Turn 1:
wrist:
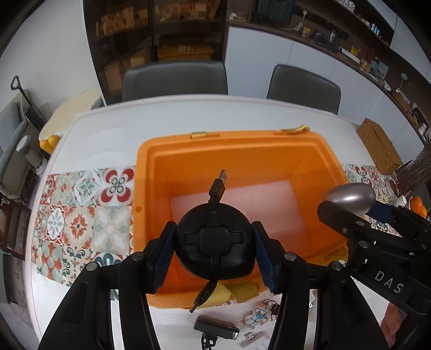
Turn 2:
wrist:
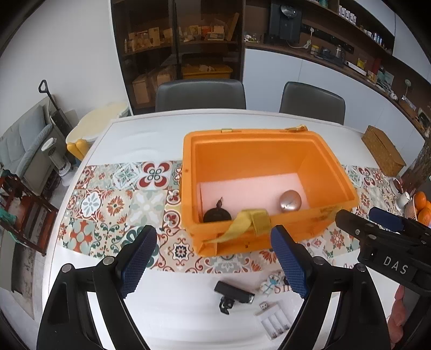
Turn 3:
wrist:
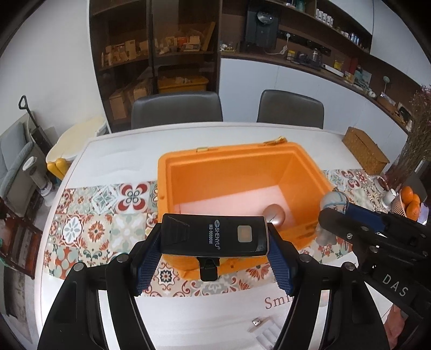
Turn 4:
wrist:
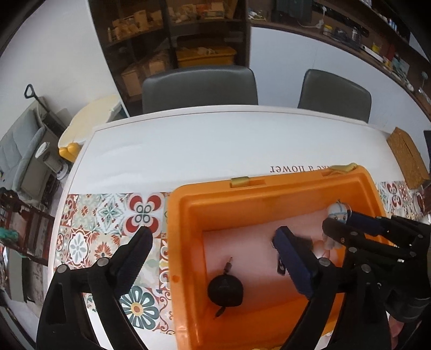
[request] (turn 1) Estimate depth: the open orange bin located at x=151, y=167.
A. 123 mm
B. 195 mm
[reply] B
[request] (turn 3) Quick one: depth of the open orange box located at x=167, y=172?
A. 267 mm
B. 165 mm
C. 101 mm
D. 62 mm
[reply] A
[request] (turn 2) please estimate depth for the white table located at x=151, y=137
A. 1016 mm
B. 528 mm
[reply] B
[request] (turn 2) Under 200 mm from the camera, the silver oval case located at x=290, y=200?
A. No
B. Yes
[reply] A
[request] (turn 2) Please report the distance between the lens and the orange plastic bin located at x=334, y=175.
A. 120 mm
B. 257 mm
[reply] B
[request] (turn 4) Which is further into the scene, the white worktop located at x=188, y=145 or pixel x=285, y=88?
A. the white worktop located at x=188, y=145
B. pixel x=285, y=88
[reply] B
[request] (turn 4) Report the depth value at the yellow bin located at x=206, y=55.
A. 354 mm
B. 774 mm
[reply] B
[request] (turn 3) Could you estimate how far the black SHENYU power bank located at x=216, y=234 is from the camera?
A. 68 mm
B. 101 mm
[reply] B
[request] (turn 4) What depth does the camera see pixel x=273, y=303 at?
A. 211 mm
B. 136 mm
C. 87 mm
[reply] A
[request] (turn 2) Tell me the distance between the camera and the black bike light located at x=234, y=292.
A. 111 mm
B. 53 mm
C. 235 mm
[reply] C
